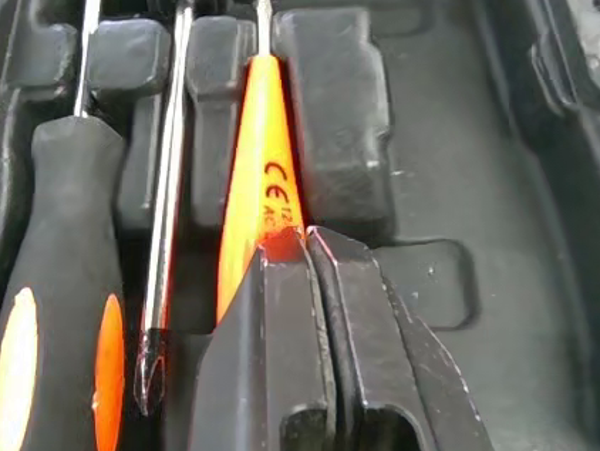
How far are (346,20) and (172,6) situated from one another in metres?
0.042

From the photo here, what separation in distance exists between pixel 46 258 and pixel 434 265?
77mm

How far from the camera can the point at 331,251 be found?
4.35 inches

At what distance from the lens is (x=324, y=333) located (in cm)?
7.7

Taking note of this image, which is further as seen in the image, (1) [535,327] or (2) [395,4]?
(2) [395,4]

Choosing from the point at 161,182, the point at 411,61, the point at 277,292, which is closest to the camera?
the point at 277,292

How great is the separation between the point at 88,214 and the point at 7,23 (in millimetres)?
54

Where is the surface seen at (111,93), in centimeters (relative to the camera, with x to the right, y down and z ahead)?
(-4.1, -2.9, 12.0)

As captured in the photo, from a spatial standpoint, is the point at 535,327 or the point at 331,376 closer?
the point at 331,376

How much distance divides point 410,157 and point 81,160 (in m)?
0.071

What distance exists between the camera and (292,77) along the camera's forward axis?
0.117 metres

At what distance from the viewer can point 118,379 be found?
0.100 m

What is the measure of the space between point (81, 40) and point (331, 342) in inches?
3.78

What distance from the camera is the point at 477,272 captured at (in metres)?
0.119

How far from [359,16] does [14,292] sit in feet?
0.290

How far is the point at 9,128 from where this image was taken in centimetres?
11.6

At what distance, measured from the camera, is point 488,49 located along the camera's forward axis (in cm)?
13.8

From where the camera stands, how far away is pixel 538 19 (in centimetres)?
12.1

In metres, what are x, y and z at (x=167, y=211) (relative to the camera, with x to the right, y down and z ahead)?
(-0.026, -0.003, 0.110)

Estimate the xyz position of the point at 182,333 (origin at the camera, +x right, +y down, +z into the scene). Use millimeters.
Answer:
(-23, 21, 110)

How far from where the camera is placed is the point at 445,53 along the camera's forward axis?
13.9cm

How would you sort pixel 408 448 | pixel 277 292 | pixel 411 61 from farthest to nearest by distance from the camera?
pixel 411 61
pixel 277 292
pixel 408 448

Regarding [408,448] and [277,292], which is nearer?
[408,448]
